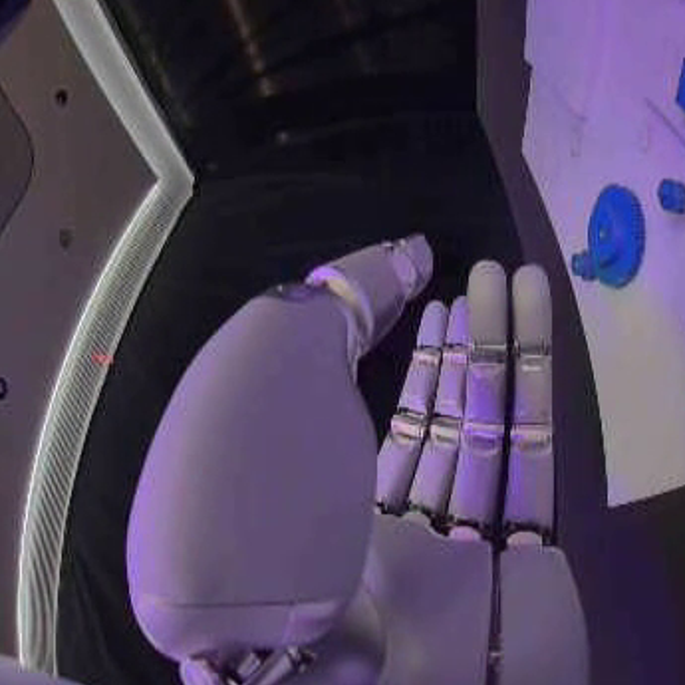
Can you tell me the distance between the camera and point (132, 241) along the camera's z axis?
1178 mm

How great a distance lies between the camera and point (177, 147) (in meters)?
1.40

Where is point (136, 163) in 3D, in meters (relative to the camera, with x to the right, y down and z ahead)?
(-1.230, -0.862, 1.207)

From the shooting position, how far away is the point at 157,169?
4.280 feet

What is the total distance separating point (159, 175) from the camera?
4.309 ft

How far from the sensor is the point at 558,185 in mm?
226

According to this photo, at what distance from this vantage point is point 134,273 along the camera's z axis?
1176mm

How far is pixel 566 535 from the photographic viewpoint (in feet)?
0.65

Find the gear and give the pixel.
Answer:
(616, 237)

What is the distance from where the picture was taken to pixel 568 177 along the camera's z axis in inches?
7.85
